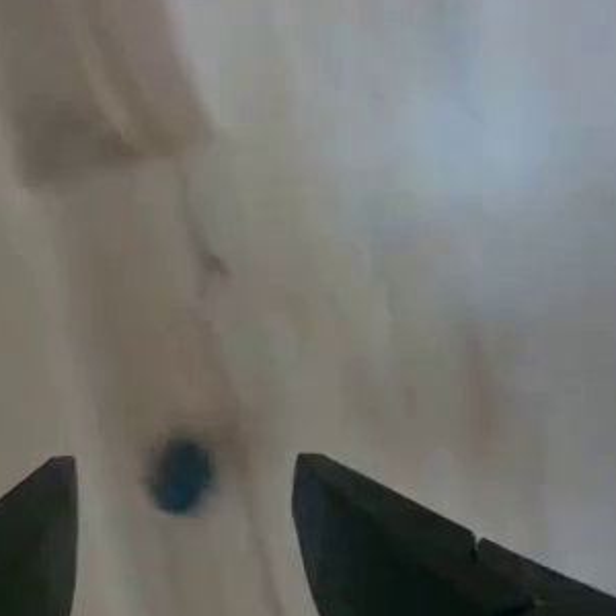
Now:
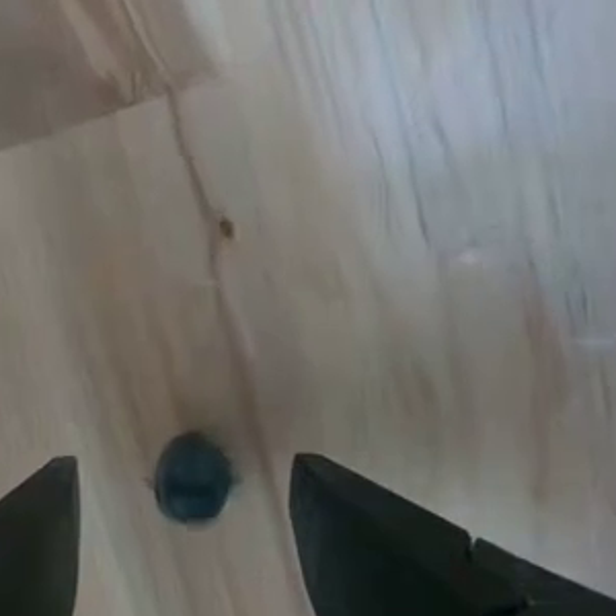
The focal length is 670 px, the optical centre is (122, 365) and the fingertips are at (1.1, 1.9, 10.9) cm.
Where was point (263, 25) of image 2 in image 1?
[256, 102]
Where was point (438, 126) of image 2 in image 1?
[397, 189]
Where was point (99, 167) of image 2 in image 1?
[112, 211]
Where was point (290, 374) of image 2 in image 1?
[267, 390]
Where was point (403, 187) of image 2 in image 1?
[365, 238]
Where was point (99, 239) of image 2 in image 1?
[109, 270]
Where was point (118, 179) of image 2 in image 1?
[128, 221]
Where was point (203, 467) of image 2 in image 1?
[191, 467]
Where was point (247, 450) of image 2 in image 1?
[226, 452]
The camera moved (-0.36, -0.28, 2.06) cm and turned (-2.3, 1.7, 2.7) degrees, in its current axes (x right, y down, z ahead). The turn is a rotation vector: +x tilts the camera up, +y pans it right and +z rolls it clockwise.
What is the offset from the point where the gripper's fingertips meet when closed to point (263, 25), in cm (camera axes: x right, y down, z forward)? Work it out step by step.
In image 1: (256, 102)
Lens distortion: small
Without the rotation = (256, 102) rotated by (2.3, -1.7, -2.7) degrees = (224, 66)
Shift in y = 66 − 25 = 41 px
Pixels from centre = 66 − 365 = -299 px
Depth = (focal length × move down − pixels from centre × move ahead) ÷ shift = (670 × (-0.28) − (-299) × 2.06) ÷ 41 = (-187.6 − (-615.94)) ÷ 41 = 428.34 ÷ 41 = 10.4 cm
Right of the camera = (x − centre x) × depth ÷ focal length = (263 − 122) × 10.4 ÷ 670 = 2.2 cm
Down from the camera = (y − centre y) × depth ÷ focal length = (25 − 365) × 10.4 ÷ 670 = -5.3 cm
From the fingertips = (right, down, depth) − fingertips = (2.2, -5.3, 10.4) − (1.1, 1.9, 10.9) = (1.1, -7.2, -0.5) cm
Between the fingers? no
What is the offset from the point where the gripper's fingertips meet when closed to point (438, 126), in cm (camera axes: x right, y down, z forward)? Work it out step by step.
In image 1: (397, 189)
Lens distortion: small
Without the rotation = (397, 189) rotated by (2.3, -1.7, -2.7) degrees = (368, 150)
Shift in x = 368 − 438 = -70 px
Pixels from centre = 368 − 122 = 246 px
Depth = (focal length × move right − pixels from centre × move ahead) ÷ shift = (670 × (-0.36) − 246 × 2.06) ÷ (-70) = (-241.2 − 506.76) ÷ (-70) = -747.96 ÷ (-70) = 10.7 cm
Right of the camera = (x − centre x) × depth ÷ focal length = (438 − 122) × 10.7 ÷ 670 = 5.0 cm
Down from the camera = (y − centre y) × depth ÷ focal length = (126 − 365) × 10.7 ÷ 670 = -3.8 cm
From the fingertips = (right, down, depth) − fingertips = (5.0, -3.8, 10.7) − (1.1, 1.9, 10.9) = (3.9, -5.7, -0.2) cm
Between the fingers? no
